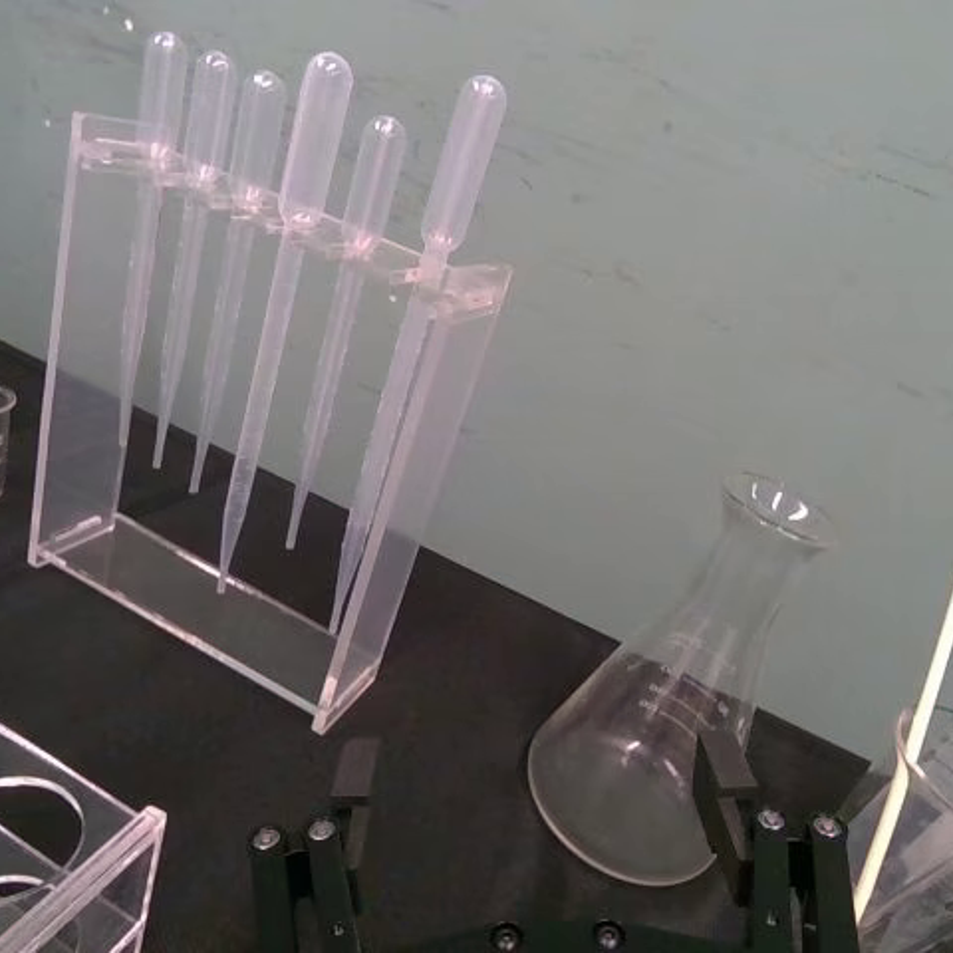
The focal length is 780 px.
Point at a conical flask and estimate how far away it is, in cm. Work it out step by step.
Pixel: (614, 753)
Edges: (597, 865), (744, 475)
Span in the image = √((744 - 597)² + (865 - 475)²) = 417 px
Actual span ≈ 15.4 cm
Depth = focal length · actual span / span in the image = 780 · 15.4 / 417 = 28.8 cm
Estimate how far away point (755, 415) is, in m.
0.621
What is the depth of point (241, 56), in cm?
68.0
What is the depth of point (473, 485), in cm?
72.8
